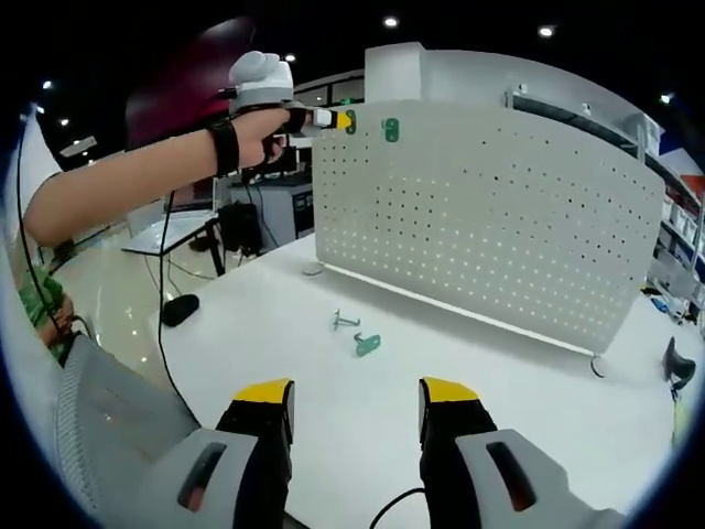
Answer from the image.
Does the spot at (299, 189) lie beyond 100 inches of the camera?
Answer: No.
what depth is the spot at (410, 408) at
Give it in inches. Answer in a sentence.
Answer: The camera is separated from the spot at (410, 408) by 9.8 inches.
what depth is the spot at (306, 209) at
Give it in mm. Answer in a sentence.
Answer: Looking through the camera, the spot at (306, 209) is about 2376 millimetres away.
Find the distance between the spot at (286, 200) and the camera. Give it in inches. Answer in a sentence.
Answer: In this image, the depth of the spot at (286, 200) is roughly 85.7 inches.
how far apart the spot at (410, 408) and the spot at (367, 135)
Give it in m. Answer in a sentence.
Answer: A straight line from the spot at (410, 408) to the spot at (367, 135) would be 0.439 metres long.
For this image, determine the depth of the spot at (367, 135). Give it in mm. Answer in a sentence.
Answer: In this image, the depth of the spot at (367, 135) is roughly 371 millimetres.
